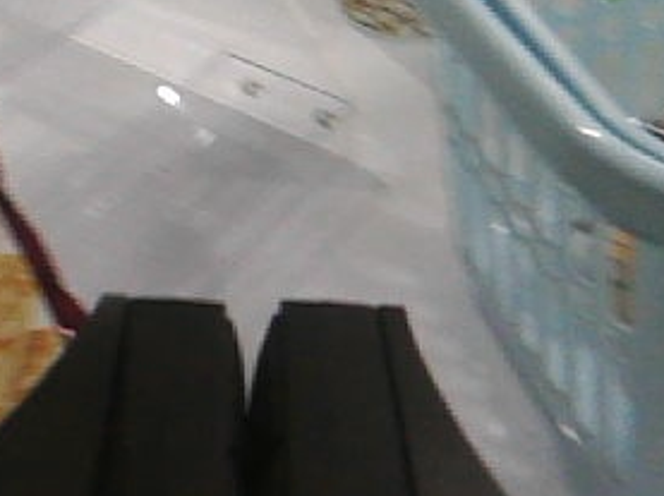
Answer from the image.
Query: How far is point x=408, y=137 away from point x=351, y=65 in millimeters? Tell me briefly.
Result: That's roughly 69 mm.
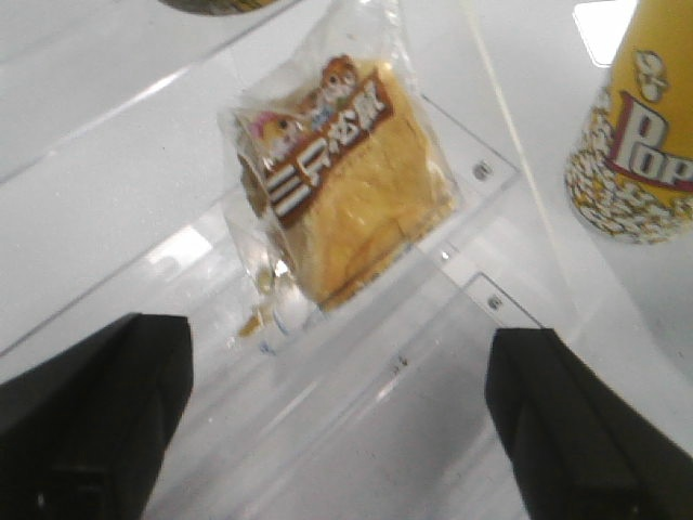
Query: How far is point x=595, y=219 away from point x=379, y=488 in millimeters? Tell me briefly.
Result: That's roughly 217 mm.
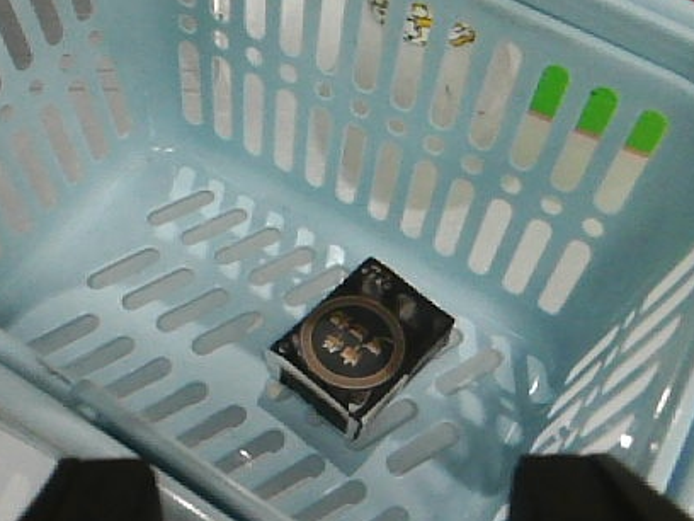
Query: How far is point x=187, y=60 away from point x=461, y=394 in millimeters? Tell me briefly.
Result: That's roughly 211 mm.
